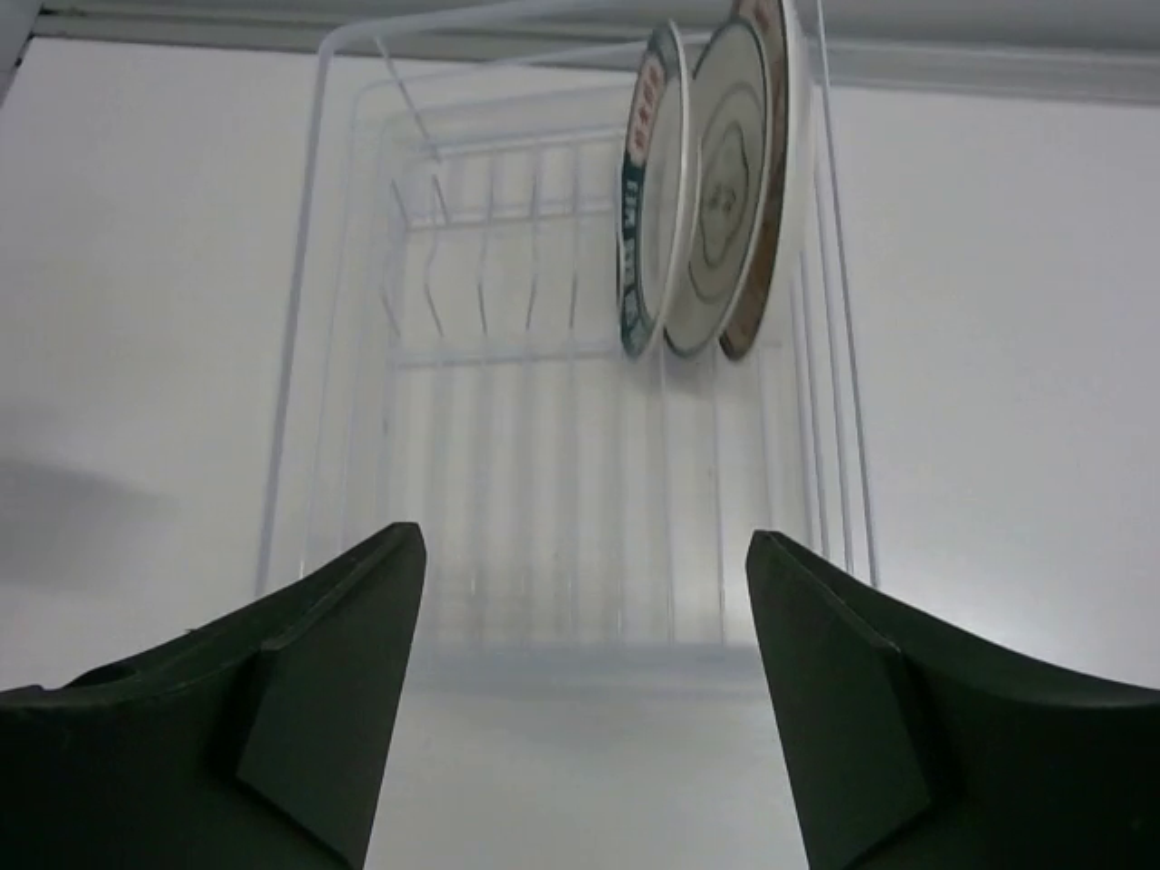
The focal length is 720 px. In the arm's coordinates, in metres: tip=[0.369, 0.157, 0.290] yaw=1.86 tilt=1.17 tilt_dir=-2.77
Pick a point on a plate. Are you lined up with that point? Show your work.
Plate: at (731, 80)
Spot straight below the gripper: (680, 626)
Gap right in the image ≈ 0.050 m
Gap up in the image ≈ 0.281 m
Image right, in the arm's axes = (cos(yaw), sin(yaw)) = (cos(1.86), sin(1.86)) = (-0.285, 0.958)
Image up, in the arm's axes = (-sin(yaw), cos(yaw)) = (-0.958, -0.285)
Move = gap right × image right + gap up × image up = 0.050 × (-0.285, 0.958) + 0.281 × (-0.958, -0.285) = (-0.283, -0.032) m
Goal = tip + move = (0.369, 0.157) + (-0.283, -0.032) = (0.086, 0.125) m
Distance to move = √((-0.283)² + (-0.032)²) = 0.285 m
Lined up (within 0.02 m)? 0.285 ≥ 0.02, so no
